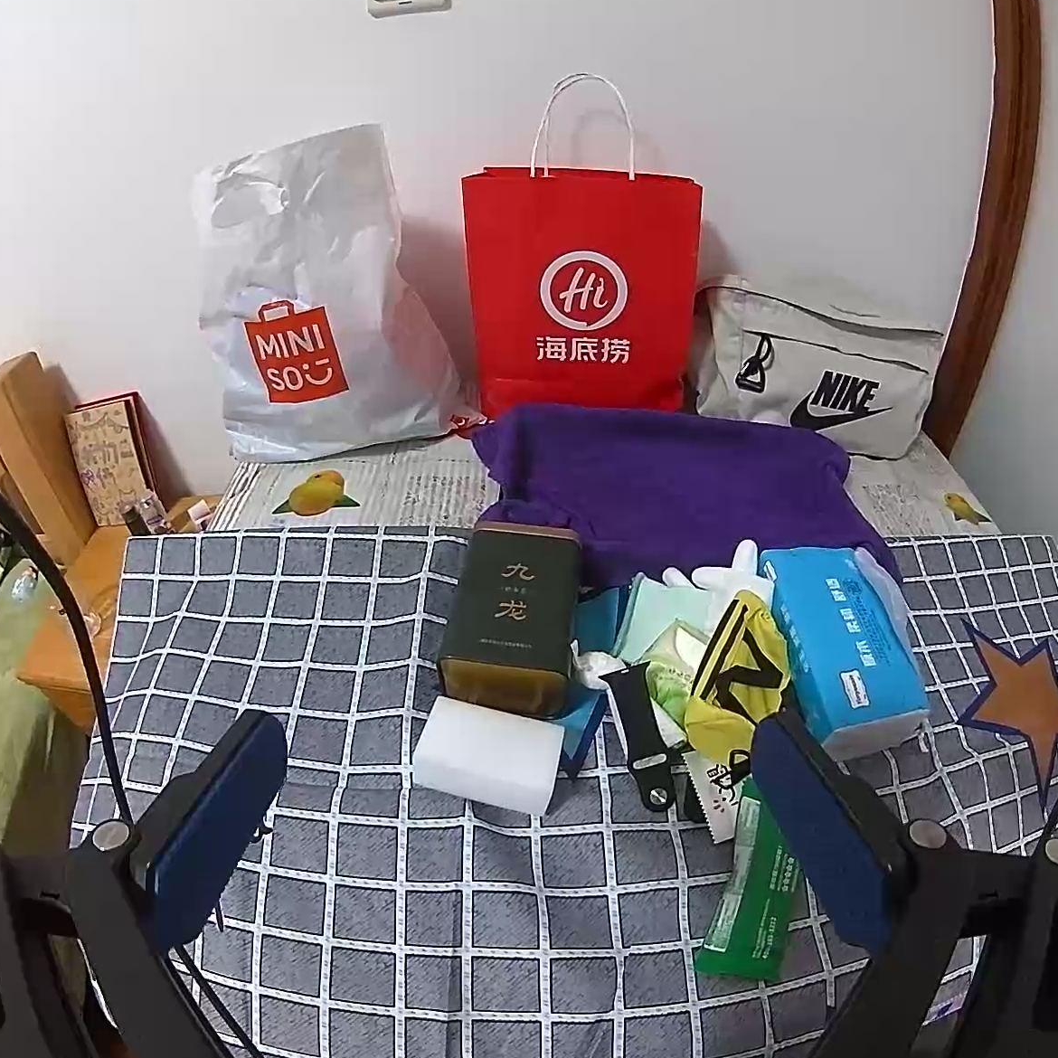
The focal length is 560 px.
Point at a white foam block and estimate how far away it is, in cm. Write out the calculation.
Location: (482, 755)
Opposite edges: (420, 738), (556, 773)
Size in the image = √((556 − 420)² + (773 − 738)²) = 140 px
True size ≈ 8.0 cm
Depth = focal length × true size / size in the image = 560 × 8.0 / 140 = 32.0 cm
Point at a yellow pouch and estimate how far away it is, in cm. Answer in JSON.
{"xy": [743, 673], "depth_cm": 32.8}
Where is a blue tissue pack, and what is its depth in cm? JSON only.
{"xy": [854, 677], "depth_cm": 30.6}
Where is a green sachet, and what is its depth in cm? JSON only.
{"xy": [743, 942], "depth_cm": 24.0}
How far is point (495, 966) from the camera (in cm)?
24.3
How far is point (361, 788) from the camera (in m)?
0.32
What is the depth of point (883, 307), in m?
0.53
